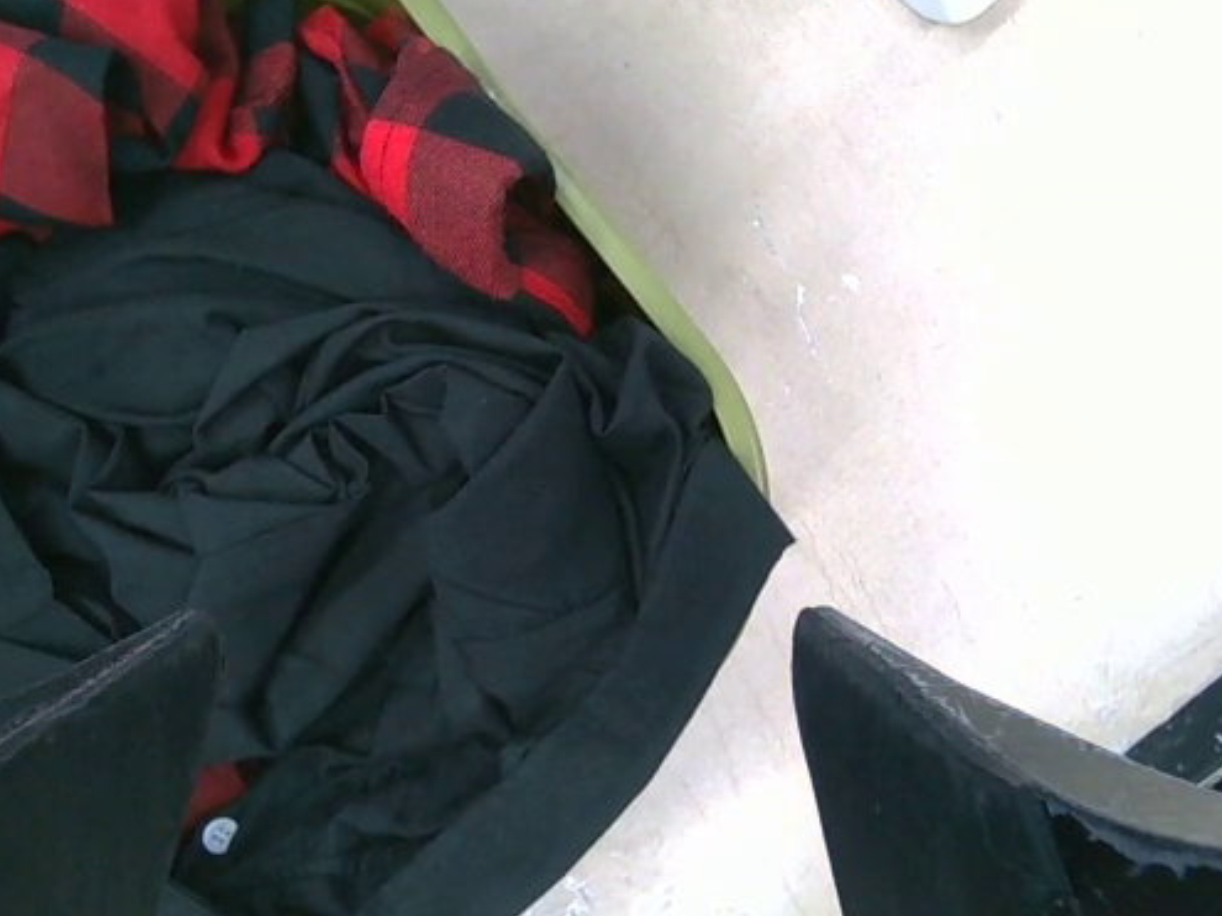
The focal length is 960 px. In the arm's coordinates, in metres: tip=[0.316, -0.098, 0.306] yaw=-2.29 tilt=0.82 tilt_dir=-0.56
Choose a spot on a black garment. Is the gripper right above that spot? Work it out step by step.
Black garment: at (472, 537)
Where the gripper would land: (593, 551)
Offset right in the picture ~ -0.030 m
Offset up in the picture ~ 0.004 m
Picture right, in the arm's axes = (cos(yaw), sin(yaw)) = (cos(-2.29), sin(-2.29)) = (-0.659, -0.752)
Picture up, in the arm's axes = (-sin(yaw), cos(yaw)) = (0.752, -0.659)
Move = offset right * picture right + offset up * picture up = -0.030 * (-0.659, -0.752) + 0.004 * (0.752, -0.659) = (0.023, 0.020) m
Target = tip + move = (0.316, -0.098) + (0.023, 0.020) = (0.339, -0.078) m
Length of the move = sqrt(0.023**2 + 0.020**2) = 0.030 m
Lined up (within 0.02 m)? 0.030 >= 0.02, so no
